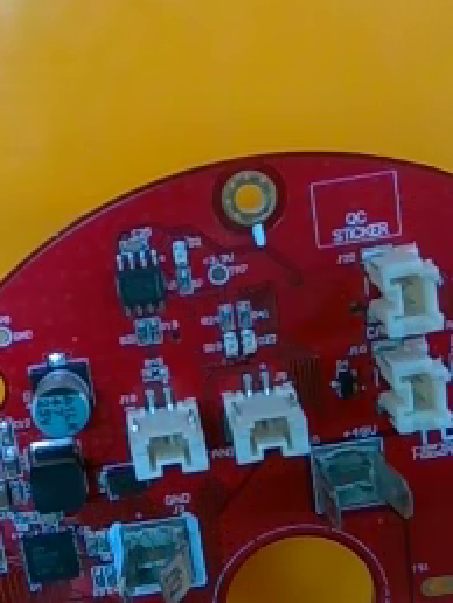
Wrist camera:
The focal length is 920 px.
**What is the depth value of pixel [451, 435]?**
13.0 cm

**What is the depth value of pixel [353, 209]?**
12.2 cm

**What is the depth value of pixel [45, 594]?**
12.4 cm

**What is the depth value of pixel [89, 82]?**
12.4 cm

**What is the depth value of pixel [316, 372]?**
12.5 cm

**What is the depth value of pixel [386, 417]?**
12.8 cm

